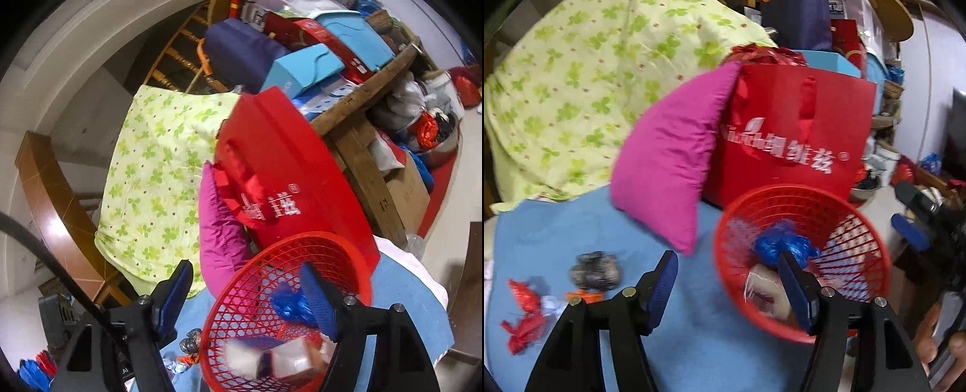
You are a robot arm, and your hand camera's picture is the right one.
**Question:** What depth does the camera see the pink pillow near column 670, row 155 at?
A) 17.4 cm
B) 33.2 cm
C) 9.1 cm
**Answer:** B

**Question:** Range to pixel column 584, row 259?
A) 28.1 cm
B) 57.0 cm
**Answer:** A

**Question:** Tell which is farther away: the grey crumpled wad near column 596, row 270 or the blue cloth near column 601, row 227.
A) the blue cloth
B) the grey crumpled wad
**Answer:** A

**Question:** How far into the scene is the orange scrap near column 586, row 295, counting from the camera?
A) 5.9 cm
B) 11.8 cm
C) 47.6 cm
D) 23.7 cm
**Answer:** D

**Question:** The green clover-print quilt near column 586, row 83 to the red basket near column 724, row 215, how far?
A) 48.8 cm
B) 12.6 cm
C) 24.8 cm
D) 96.0 cm
**Answer:** D

**Question:** How much extra depth does pixel column 750, row 217 have over the red basket near column 724, row 215?
A) 5.3 cm
B) 9.7 cm
**Answer:** A

**Question:** The green clover-print quilt near column 586, row 83 is how far from the camera?
A) 127.7 cm
B) 62.6 cm
**Answer:** B

**Question:** Is pixel column 690, row 355 more than 8 cm from where the picture was taken?
A) No
B) Yes
**Answer:** B

